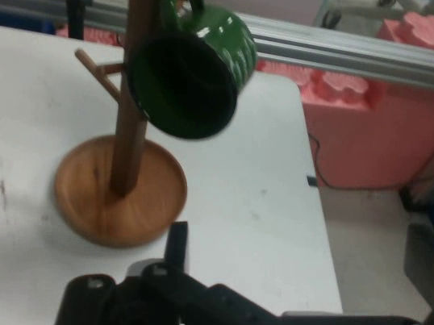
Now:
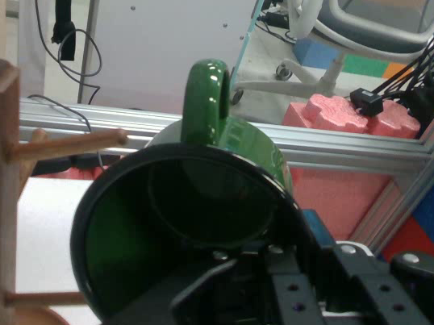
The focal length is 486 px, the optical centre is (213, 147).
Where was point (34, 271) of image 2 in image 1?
hidden
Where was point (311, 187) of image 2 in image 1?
[393, 104]
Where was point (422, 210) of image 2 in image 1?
out of view
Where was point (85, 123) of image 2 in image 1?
hidden
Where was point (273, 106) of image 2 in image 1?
[370, 34]
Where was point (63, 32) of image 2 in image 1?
out of view
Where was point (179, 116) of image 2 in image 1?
[273, 20]
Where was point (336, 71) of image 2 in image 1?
out of view
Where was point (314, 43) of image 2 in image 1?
out of view
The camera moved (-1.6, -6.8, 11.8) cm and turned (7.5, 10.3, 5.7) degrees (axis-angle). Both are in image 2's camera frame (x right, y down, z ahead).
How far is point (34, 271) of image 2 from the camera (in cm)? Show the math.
In image 1: hidden, so can't triangulate
Estimated depth ≈ 51.8 cm
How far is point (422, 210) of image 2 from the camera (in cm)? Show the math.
In image 1: out of view, so can't triangulate
Estimated depth ≈ 116.6 cm
